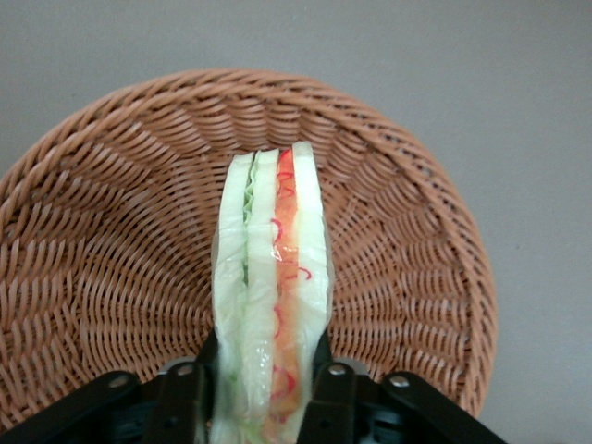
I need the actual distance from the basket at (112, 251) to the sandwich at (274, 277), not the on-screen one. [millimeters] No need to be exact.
141 mm
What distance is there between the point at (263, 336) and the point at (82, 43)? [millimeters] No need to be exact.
221 mm
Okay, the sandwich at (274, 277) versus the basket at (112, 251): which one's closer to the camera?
The sandwich
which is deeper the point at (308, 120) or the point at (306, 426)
The point at (308, 120)
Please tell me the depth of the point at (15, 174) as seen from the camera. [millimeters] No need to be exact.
179 mm
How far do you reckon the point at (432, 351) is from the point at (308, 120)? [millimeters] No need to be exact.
164 mm
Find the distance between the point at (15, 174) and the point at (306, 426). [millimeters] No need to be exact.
187 mm
